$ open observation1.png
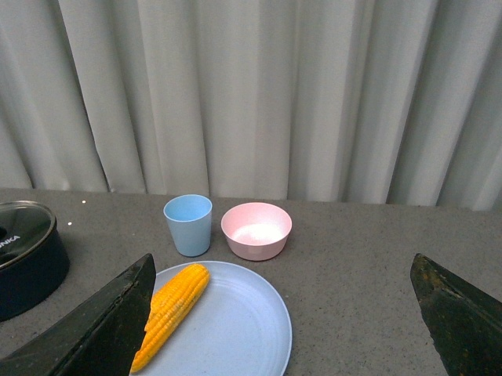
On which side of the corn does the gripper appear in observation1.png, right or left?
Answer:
Right
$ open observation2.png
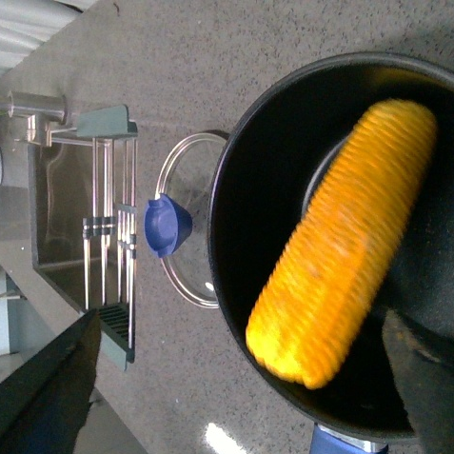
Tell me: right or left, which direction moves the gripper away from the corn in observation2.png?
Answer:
Left
